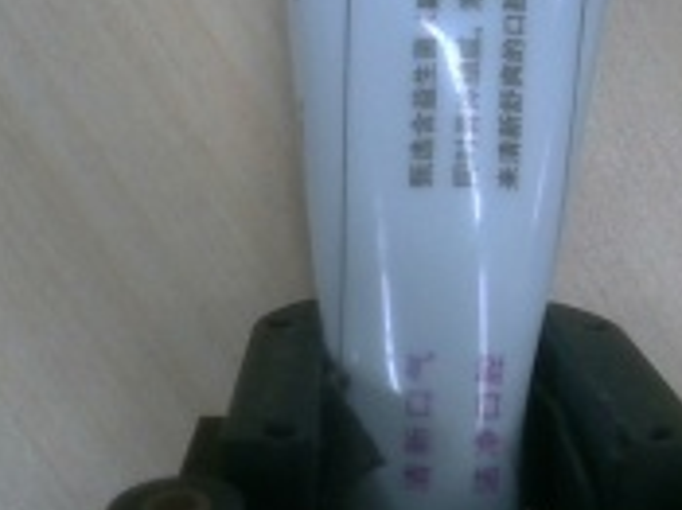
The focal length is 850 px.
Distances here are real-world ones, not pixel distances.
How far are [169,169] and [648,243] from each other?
6.6 centimetres

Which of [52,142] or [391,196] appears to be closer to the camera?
[391,196]

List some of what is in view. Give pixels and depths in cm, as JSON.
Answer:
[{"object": "white toothpaste tube", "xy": [442, 138], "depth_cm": 7.5}]

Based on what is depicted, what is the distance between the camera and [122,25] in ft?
0.37

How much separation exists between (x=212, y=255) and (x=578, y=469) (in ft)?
0.20

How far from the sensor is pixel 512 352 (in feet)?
0.25

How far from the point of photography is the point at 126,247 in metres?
0.12

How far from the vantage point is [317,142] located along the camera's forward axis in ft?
0.26

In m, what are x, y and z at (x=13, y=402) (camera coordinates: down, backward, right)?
(0.021, -0.118, -0.046)

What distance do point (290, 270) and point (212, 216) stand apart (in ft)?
0.04

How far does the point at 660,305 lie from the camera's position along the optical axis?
0.12m

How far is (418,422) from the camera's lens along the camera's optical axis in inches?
3.02

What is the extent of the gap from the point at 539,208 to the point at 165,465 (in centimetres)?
7.0

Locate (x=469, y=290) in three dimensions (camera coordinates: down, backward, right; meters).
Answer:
(0.003, -0.076, 0.012)

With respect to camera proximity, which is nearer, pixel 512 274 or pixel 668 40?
pixel 512 274

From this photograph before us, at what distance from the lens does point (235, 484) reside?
67 mm

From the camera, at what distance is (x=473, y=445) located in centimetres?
7.7
